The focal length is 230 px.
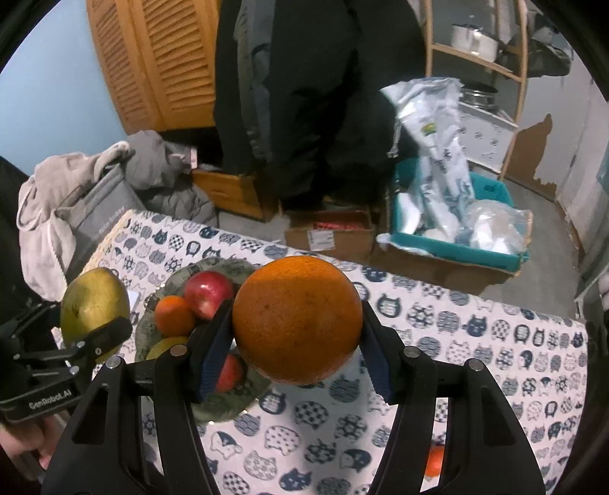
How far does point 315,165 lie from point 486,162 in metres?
0.506

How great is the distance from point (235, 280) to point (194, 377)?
31.2 centimetres

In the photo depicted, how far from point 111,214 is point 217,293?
446 millimetres

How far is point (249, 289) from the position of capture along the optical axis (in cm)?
10.0

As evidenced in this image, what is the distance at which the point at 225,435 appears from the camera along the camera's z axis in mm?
219

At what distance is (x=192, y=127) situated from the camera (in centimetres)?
68.9

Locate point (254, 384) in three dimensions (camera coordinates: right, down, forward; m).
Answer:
(-0.051, 0.177, 0.262)

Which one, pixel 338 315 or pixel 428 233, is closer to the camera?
pixel 338 315

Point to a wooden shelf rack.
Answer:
[510, 76]

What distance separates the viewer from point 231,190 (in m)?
0.861

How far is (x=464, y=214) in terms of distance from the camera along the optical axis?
407 mm

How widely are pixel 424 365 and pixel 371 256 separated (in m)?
0.651

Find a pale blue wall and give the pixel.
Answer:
(49,95)

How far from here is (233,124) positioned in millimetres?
526

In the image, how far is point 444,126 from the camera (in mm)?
386

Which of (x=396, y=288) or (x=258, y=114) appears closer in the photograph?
(x=396, y=288)

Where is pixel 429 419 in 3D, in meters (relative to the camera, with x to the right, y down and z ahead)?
(0.036, 0.046, 0.041)

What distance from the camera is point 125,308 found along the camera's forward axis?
0.142 metres

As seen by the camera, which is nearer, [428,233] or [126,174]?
[428,233]
